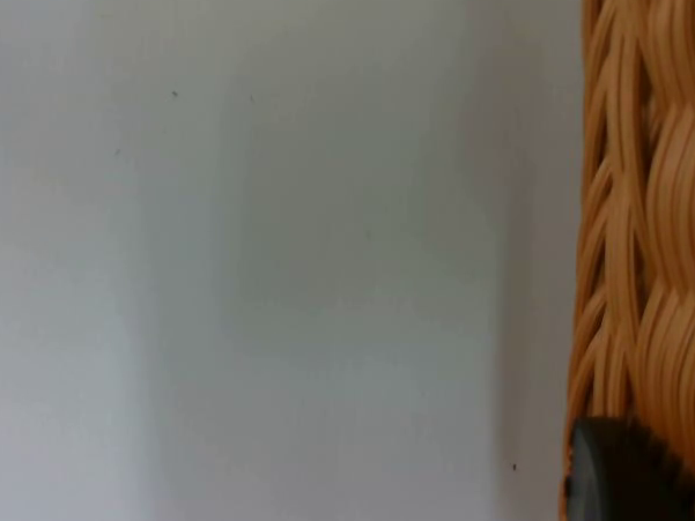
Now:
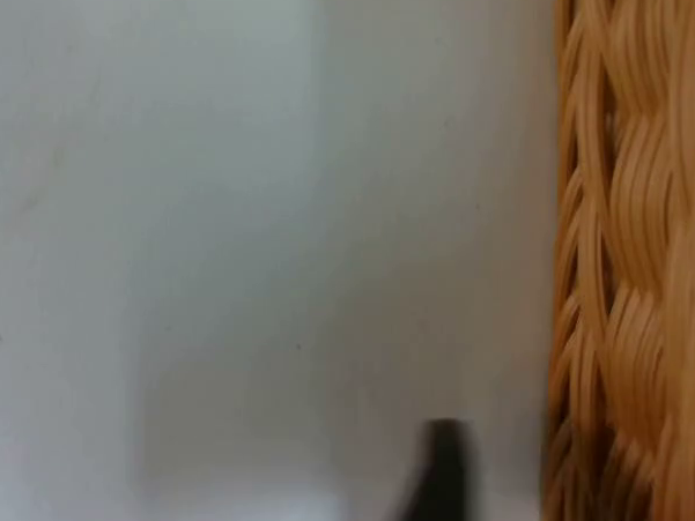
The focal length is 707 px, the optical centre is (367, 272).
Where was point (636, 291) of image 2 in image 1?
moved
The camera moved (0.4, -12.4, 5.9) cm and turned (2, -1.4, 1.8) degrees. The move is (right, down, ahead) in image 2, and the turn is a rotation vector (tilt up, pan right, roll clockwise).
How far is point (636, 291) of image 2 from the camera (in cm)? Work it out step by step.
Match in image 1: it moved, so can't triangulate
Estimated depth ~ 10.7 cm
